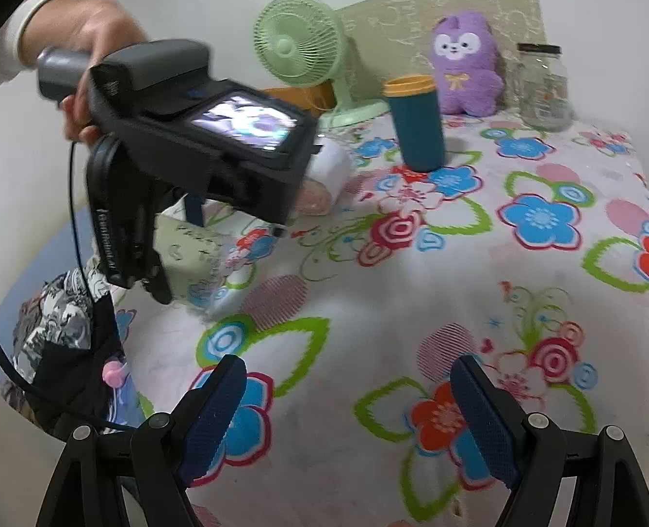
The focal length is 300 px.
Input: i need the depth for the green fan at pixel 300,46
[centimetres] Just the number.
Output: 46.9
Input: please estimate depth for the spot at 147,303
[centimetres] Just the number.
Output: 30.9
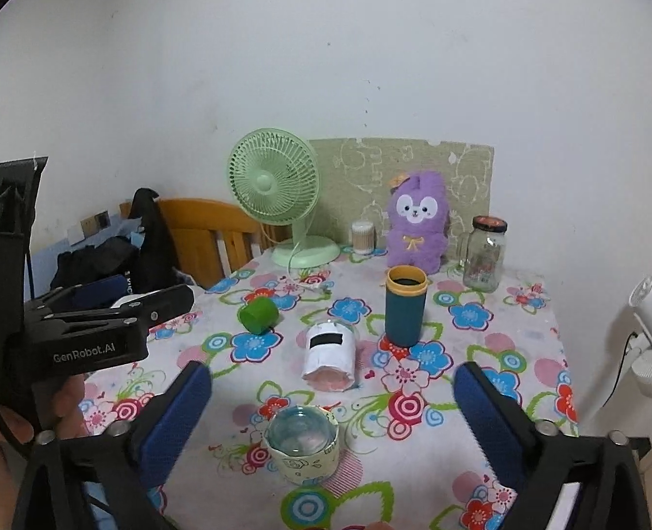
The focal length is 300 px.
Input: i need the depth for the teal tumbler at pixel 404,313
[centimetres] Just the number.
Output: 40.2
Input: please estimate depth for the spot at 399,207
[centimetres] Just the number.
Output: 63.8
